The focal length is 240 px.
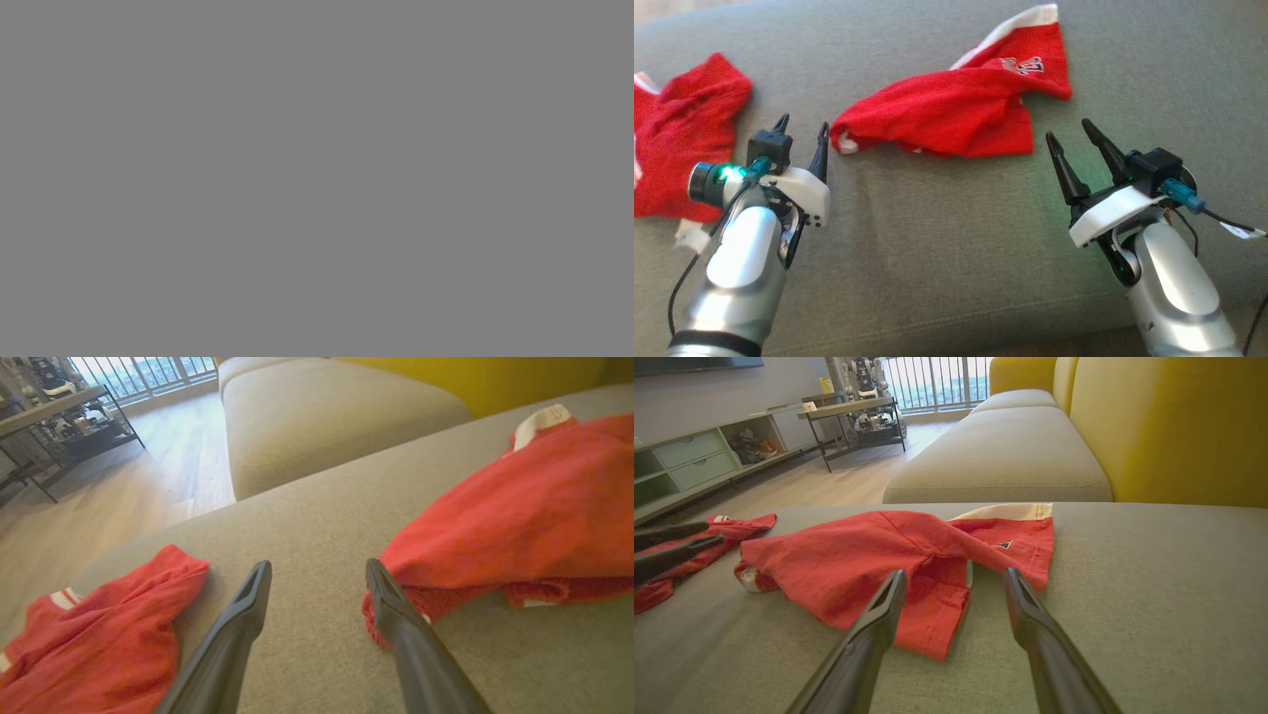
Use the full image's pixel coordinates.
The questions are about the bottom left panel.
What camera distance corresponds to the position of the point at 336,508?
0.255 meters

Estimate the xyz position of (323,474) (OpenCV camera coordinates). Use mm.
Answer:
(7, -95, 323)

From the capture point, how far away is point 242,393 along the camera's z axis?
2.914 feet

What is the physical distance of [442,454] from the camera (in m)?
0.292

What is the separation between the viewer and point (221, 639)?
0.068m

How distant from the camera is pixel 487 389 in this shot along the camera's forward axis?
1.719ft

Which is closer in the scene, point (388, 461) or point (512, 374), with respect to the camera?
point (388, 461)

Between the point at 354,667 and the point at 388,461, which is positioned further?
the point at 388,461

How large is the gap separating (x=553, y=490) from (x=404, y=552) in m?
0.082

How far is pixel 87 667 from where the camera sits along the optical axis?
133mm

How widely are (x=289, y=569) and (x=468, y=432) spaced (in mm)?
310

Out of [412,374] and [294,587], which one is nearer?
[294,587]

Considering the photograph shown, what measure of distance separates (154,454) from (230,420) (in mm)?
1352

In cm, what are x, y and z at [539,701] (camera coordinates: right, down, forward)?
(11.3, 7.9, 11.6)

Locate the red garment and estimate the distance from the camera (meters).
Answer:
(520,520), 0.115 meters

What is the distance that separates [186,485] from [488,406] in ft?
4.140

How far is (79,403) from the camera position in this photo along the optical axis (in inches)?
52.95

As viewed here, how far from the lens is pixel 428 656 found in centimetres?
6.4
